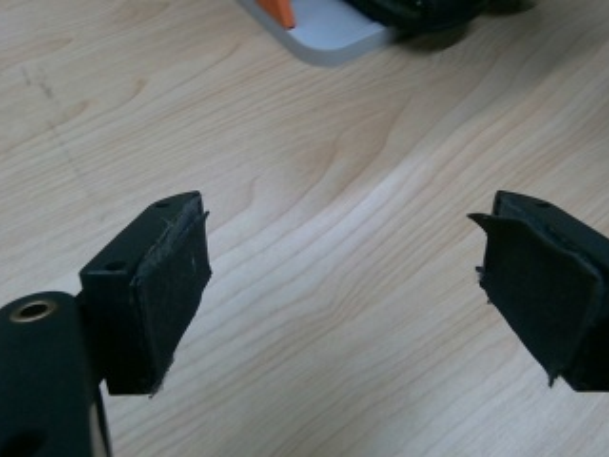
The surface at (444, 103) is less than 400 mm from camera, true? Yes
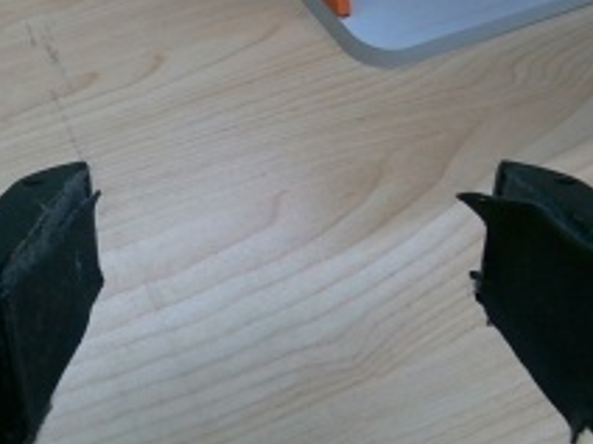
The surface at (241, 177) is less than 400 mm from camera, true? Yes
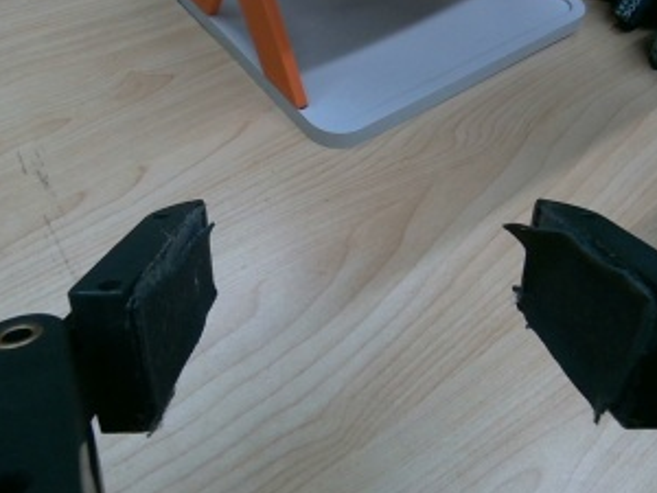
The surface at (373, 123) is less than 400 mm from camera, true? Yes
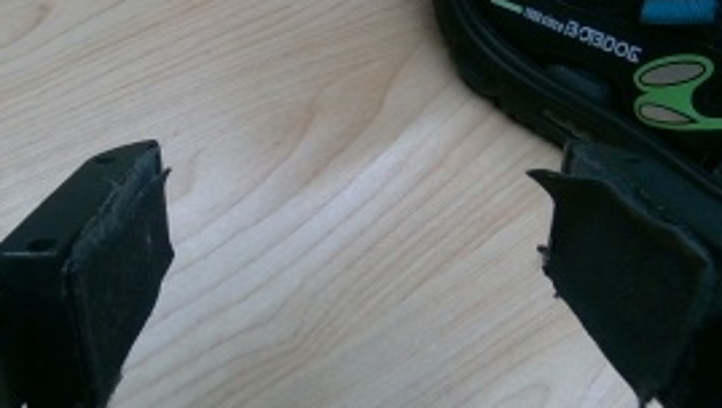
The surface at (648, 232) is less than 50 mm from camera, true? No
